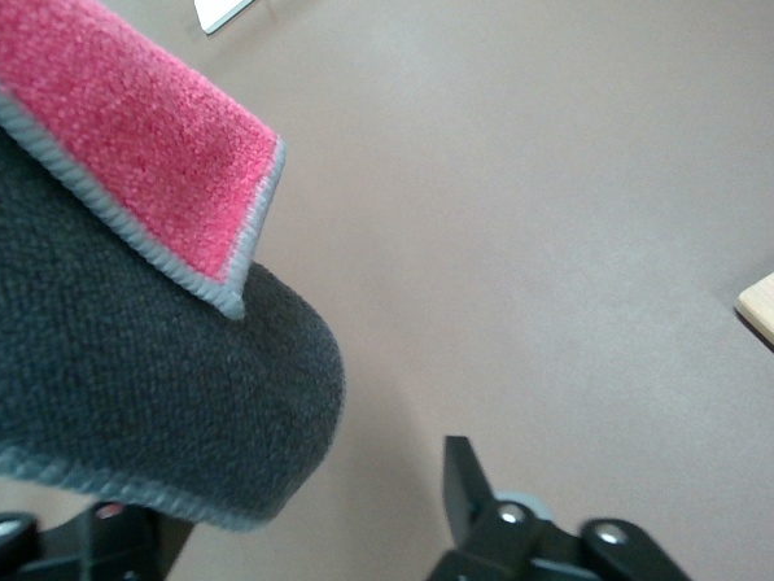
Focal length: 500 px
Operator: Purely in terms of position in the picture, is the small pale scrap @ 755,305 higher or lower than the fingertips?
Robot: higher
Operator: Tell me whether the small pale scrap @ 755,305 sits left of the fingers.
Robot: no
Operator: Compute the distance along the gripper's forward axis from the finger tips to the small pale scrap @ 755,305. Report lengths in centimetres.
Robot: 13.3
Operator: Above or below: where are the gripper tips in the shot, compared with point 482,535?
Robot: above
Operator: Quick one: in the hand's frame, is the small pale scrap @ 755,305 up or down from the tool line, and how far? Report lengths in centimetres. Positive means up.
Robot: 2.4
